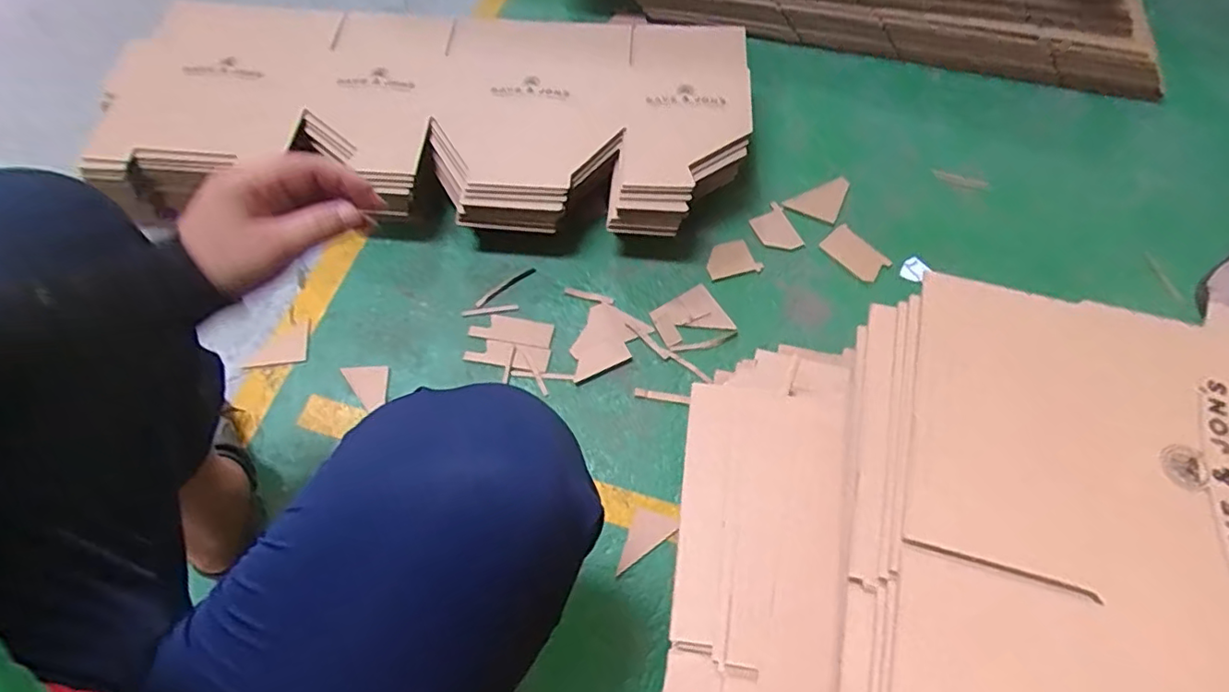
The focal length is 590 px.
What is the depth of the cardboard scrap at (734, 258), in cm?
93.8
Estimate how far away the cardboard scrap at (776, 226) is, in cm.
96.9
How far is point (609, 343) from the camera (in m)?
0.859
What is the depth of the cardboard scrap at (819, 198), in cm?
101.5
